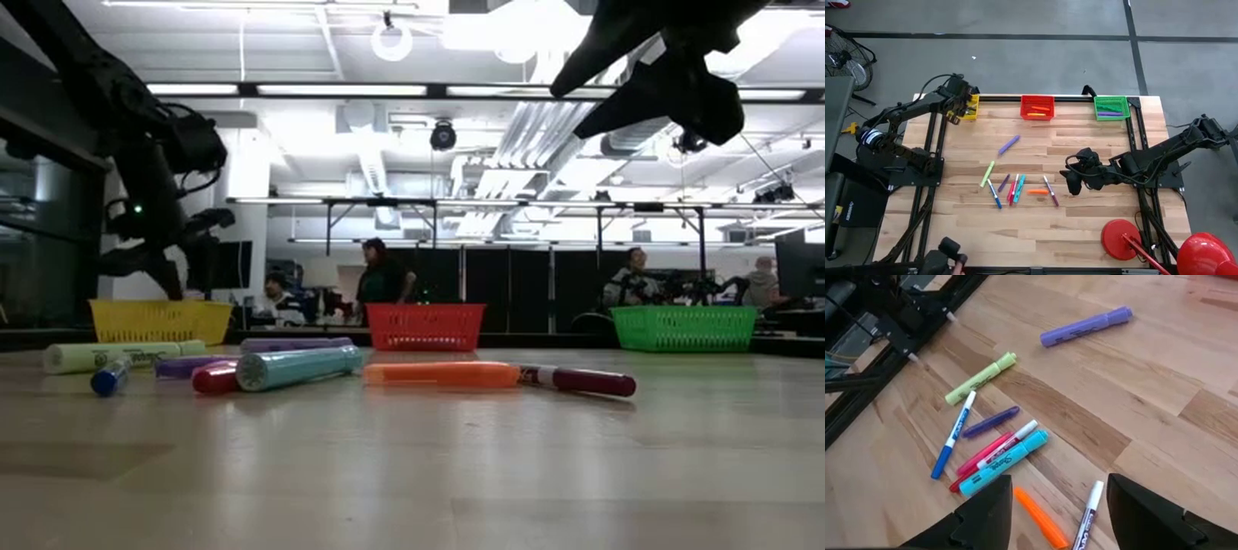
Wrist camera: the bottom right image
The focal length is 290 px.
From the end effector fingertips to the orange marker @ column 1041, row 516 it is 0.20 meters.
